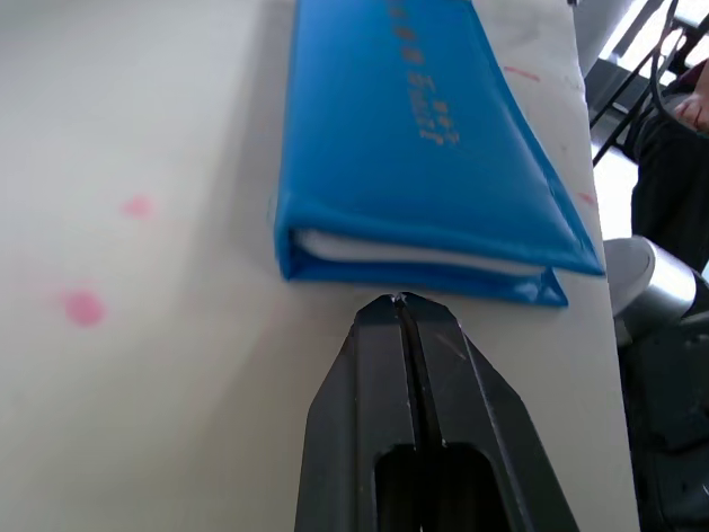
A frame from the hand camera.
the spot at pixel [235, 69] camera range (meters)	0.151
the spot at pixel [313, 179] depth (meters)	0.094
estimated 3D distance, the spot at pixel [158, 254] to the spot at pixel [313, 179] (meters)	0.040
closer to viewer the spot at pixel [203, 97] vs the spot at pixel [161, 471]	spot at pixel [161, 471]
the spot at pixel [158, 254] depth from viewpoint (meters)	0.102
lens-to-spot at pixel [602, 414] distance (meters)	0.105
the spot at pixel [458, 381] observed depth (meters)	0.065
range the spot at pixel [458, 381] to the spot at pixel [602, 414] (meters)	0.062
